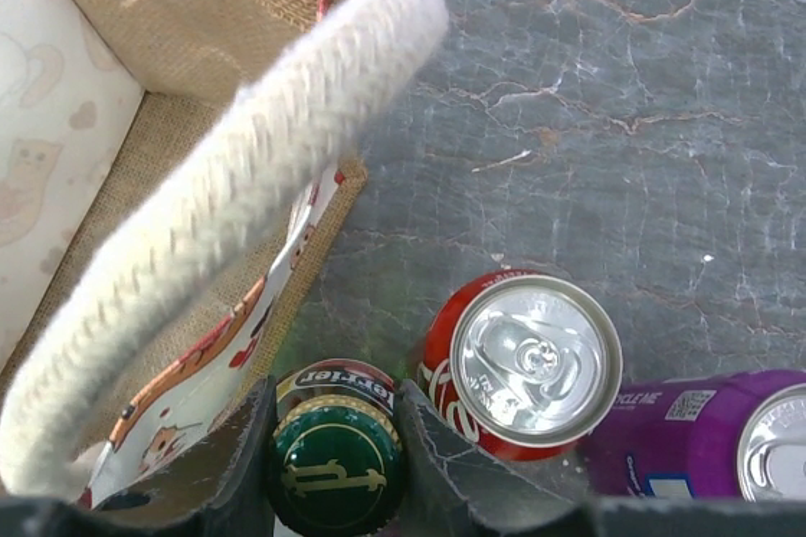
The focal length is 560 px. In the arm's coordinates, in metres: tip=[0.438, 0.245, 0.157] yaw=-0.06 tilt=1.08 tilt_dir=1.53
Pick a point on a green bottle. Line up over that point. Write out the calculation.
Green bottle: pixel (337, 462)
Where the gripper would land: (338, 397)
Error right in the image: about 0.001 m
Error up in the image: about -0.015 m
Image right, in the arm's axes = (cos(yaw), sin(yaw)) = (cos(-0.06), sin(-0.06)) = (0.998, -0.060)
Image up, in the arm's axes = (-sin(yaw), cos(yaw)) = (0.060, 0.998)
Move = error right * image right + error up * image up = 0.001 * (0.998, -0.060) + (-0.015) * (0.060, 0.998) = (0.000, -0.015) m
New position = tip + move = (0.438, 0.245) + (0.000, -0.015) = (0.438, 0.230) m
Length of the move = sqrt(0.000^2 + (-0.015)^2) = 0.015 m
Lined up before the move (within 0.02 m)? 0.015 < 0.02, so yes
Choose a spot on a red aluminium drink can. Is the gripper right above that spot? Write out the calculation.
Red aluminium drink can: pixel (523, 357)
Where the gripper would land: (338, 397)
Error right in the image: about 0.056 m
Error up in the image: about 0.014 m
Image right, in the arm's axes = (cos(yaw), sin(yaw)) = (cos(-0.06), sin(-0.06)) = (0.998, -0.060)
Image up, in the arm's axes = (-sin(yaw), cos(yaw)) = (0.060, 0.998)
Move = error right * image right + error up * image up = 0.056 * (0.998, -0.060) + 0.014 * (0.060, 0.998) = (0.057, 0.011) m
New position = tip + move = (0.438, 0.245) + (0.057, 0.011) = (0.495, 0.256) m
Length of the move = sqrt(0.057^2 + 0.011^2) = 0.058 m
Lined up (within 0.02 m)? 0.058 >= 0.02, so no
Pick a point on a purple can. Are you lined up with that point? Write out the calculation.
Purple can: pixel (721, 436)
Where the gripper would land: (338, 397)
Error right in the image: about 0.121 m
Error up in the image: about -0.010 m
Image right, in the arm's axes = (cos(yaw), sin(yaw)) = (cos(-0.06), sin(-0.06)) = (0.998, -0.060)
Image up, in the arm's axes = (-sin(yaw), cos(yaw)) = (0.060, 0.998)
Move = error right * image right + error up * image up = 0.121 * (0.998, -0.060) + (-0.010) * (0.060, 0.998) = (0.120, -0.017) m
New position = tip + move = (0.438, 0.245) + (0.120, -0.017) = (0.558, 0.228) m
Length of the move = sqrt(0.120^2 + (-0.017)^2) = 0.121 m
Lined up (within 0.02 m)? 0.121 >= 0.02, so no
